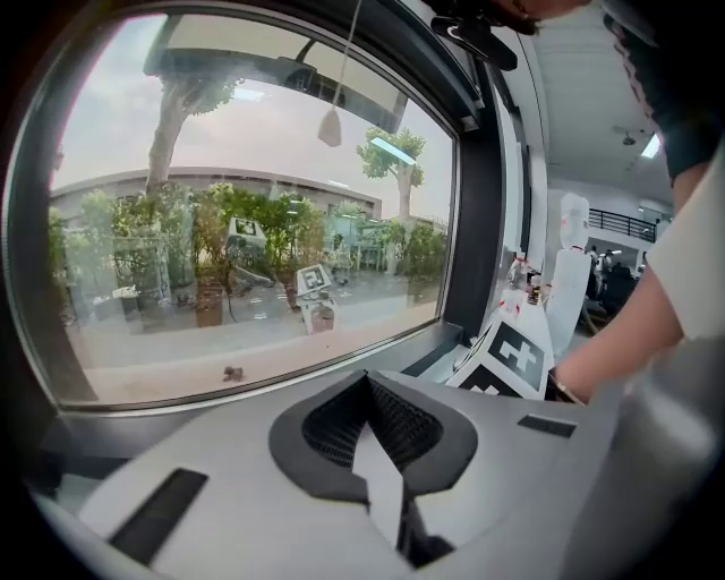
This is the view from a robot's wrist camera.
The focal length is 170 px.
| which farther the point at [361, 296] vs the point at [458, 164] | point at [458, 164] |
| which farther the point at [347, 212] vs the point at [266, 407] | point at [347, 212] |
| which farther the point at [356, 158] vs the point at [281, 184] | point at [356, 158] |
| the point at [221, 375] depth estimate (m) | 0.18 |
